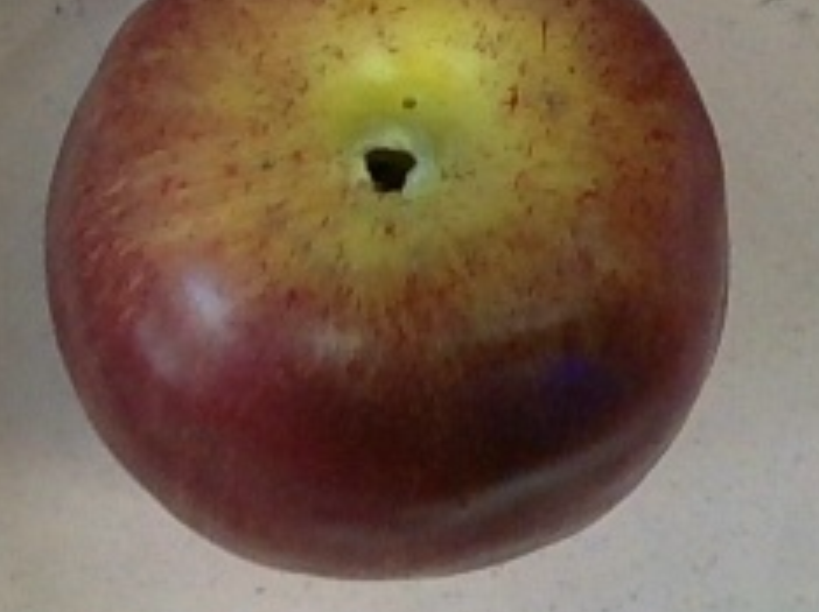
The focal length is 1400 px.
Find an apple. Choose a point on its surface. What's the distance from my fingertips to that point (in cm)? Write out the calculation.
Where the fingertips would meet: at (485, 475), depth ~ 10.2 cm
Apple: at (386, 236), depth ~ 12.9 cm
Ahead = object depth - fingertip depth = 12.9 - 10.2 = 2.7 cm
Right of the fingertips ~ -0.7 cm
Down from the fingertips ~ -1.6 cm
Distance = sqrt(ahead**2 + right**2 + down**2) = sqrt(2.7**2 + (-0.7)**2 + (-1.6)**2) = 3.2 cm
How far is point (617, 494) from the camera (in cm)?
14.4
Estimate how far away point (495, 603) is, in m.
0.191
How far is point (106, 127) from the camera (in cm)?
14.3
